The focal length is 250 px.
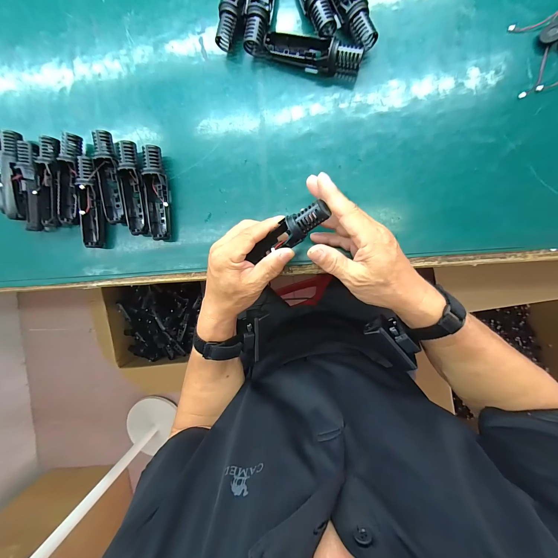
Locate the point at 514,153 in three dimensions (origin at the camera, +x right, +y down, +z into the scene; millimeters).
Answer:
(279, -149, 300)

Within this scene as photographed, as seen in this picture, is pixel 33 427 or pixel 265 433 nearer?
pixel 265 433

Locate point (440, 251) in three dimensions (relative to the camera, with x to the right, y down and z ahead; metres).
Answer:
(0.202, -0.035, 0.316)

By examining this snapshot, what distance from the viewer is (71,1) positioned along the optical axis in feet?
1.188

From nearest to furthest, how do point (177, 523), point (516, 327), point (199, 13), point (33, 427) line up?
point (177, 523)
point (199, 13)
point (516, 327)
point (33, 427)

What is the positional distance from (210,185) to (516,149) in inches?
14.99

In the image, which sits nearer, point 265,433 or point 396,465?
point 396,465

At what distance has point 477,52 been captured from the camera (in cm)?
29.7

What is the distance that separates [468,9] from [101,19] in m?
0.480

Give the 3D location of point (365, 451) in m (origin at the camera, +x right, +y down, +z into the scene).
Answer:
(0.074, 0.148, 0.217)

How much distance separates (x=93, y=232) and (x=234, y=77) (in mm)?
296

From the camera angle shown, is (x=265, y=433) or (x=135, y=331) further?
(x=135, y=331)

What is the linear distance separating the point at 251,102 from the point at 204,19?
127mm

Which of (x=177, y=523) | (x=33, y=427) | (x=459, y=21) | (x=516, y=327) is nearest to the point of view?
(x=177, y=523)

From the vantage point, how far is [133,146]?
34.2 centimetres

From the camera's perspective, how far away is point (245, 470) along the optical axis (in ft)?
0.733

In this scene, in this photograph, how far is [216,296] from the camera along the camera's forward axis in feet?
0.963

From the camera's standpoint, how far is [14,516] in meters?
1.119

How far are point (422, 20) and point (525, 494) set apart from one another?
1.596 ft

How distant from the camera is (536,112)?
293 millimetres

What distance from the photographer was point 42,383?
4.426 feet

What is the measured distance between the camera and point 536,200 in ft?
0.977

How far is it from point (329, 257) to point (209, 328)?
167 millimetres
